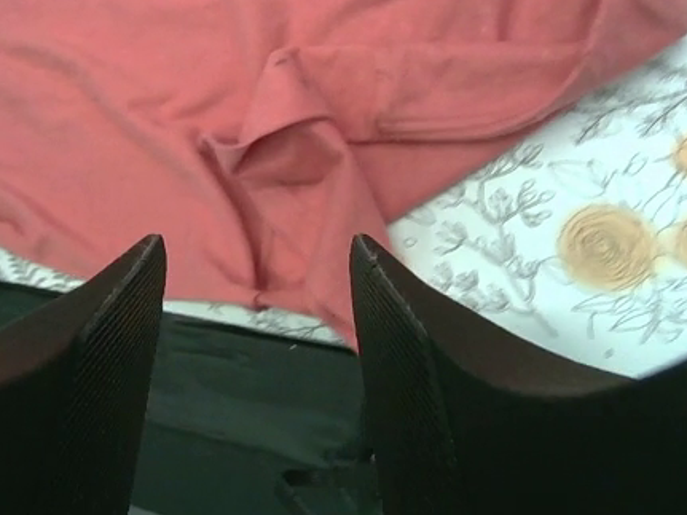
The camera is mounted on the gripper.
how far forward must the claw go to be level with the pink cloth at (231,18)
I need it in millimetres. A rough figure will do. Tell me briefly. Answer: Approx. 224 millimeters.
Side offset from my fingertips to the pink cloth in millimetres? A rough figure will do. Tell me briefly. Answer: Best guess: 17 millimeters to the left.
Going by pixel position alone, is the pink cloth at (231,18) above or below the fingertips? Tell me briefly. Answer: In the shot, the pink cloth at (231,18) is above the fingertips.
